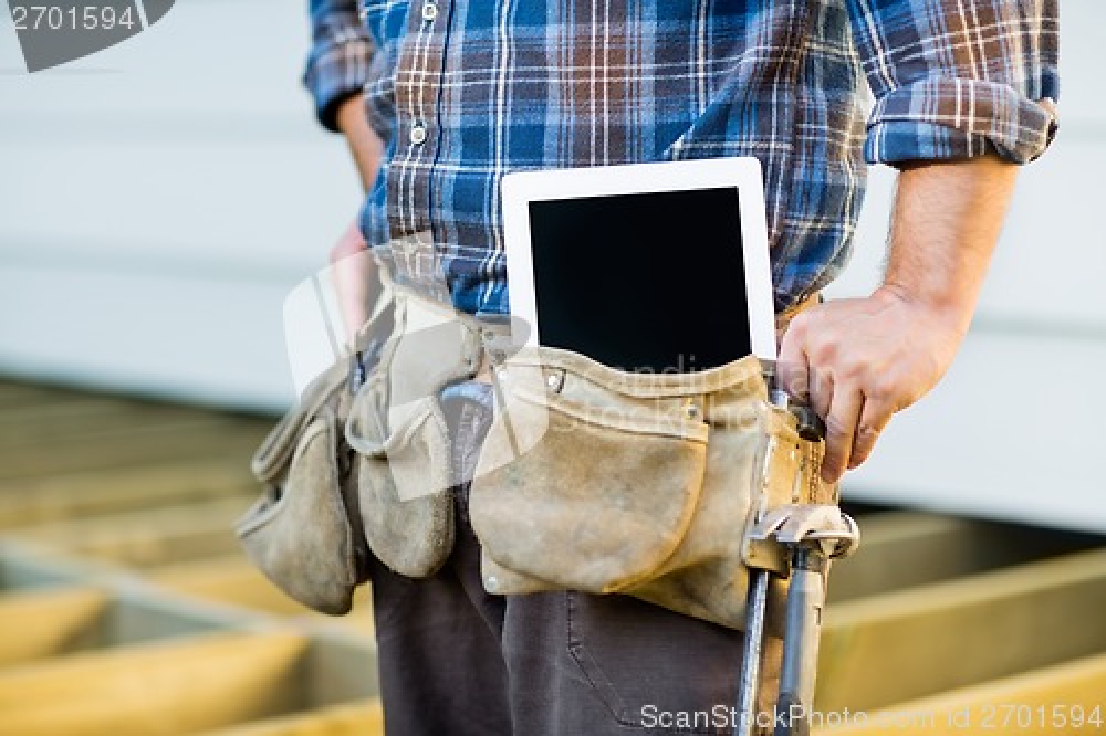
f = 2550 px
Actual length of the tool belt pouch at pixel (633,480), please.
0.24 metres
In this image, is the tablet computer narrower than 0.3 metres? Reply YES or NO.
YES
